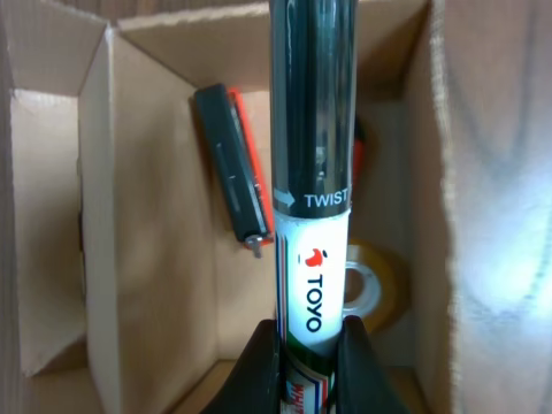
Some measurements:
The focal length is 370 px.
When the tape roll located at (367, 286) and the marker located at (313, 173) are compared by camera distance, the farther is the tape roll.
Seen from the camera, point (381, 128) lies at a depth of 23.8 centimetres.
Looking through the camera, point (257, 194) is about 23.3 centimetres away.
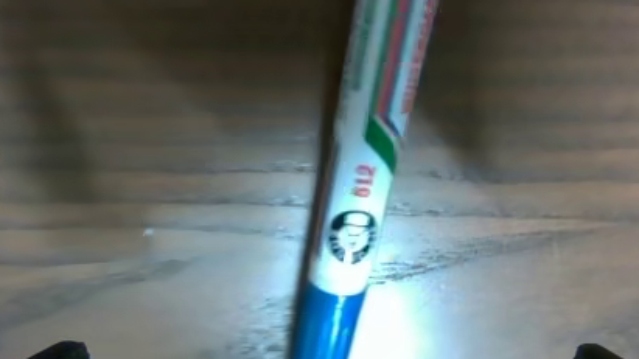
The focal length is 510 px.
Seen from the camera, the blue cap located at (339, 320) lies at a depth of 12.0 centimetres.
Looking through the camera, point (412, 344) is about 14.1 centimetres away.
